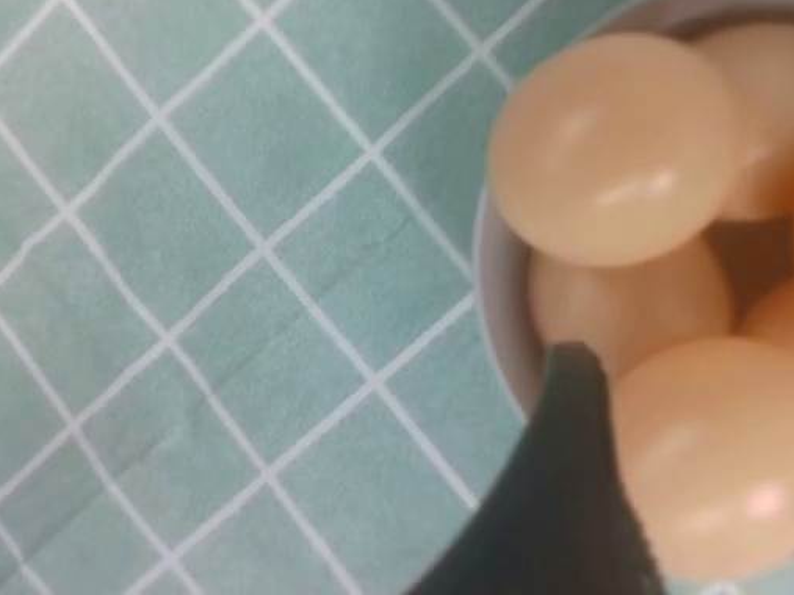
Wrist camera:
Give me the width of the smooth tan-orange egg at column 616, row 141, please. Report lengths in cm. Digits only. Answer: 4.7
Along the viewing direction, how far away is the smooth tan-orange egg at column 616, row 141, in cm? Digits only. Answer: 16.8
